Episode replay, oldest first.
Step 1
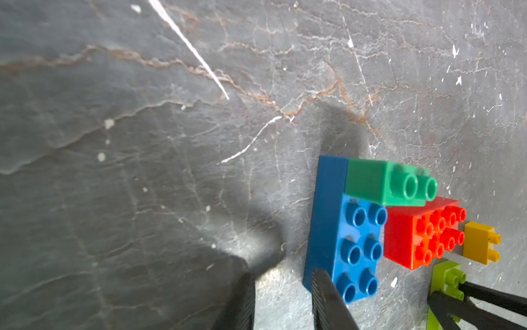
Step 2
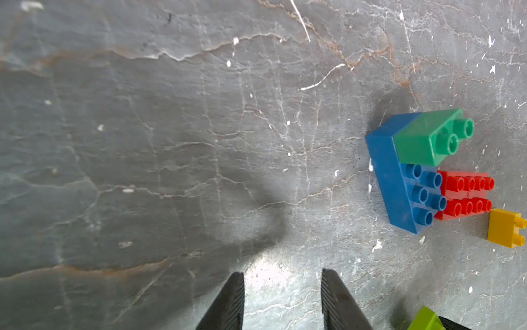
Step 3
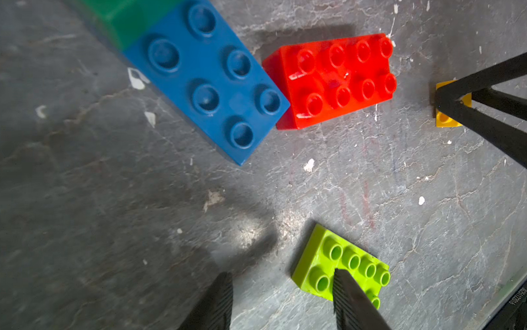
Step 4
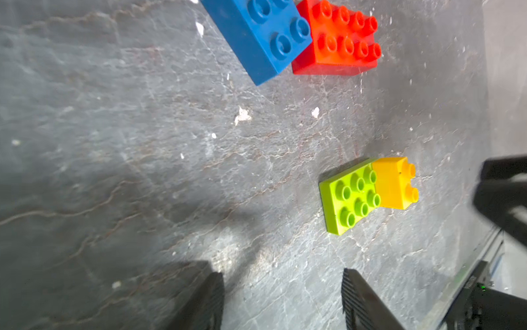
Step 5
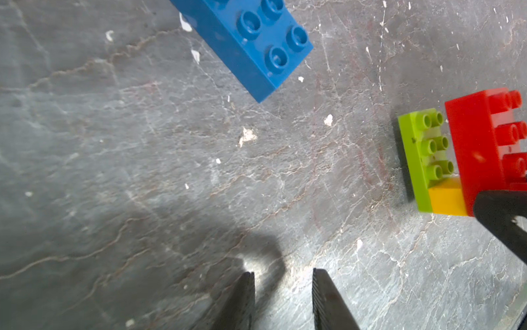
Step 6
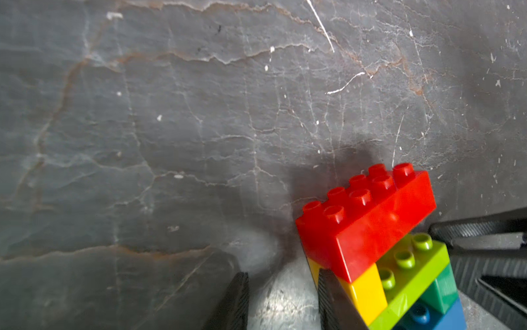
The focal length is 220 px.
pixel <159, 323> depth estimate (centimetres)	9
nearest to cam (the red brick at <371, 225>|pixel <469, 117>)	red brick at <371, 225>
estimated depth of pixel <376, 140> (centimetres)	13
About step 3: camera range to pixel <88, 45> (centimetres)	8
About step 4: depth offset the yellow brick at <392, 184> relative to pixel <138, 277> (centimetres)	6
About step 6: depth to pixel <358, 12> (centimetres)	13
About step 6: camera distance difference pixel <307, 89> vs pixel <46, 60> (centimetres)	4
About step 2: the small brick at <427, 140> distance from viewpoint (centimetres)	10
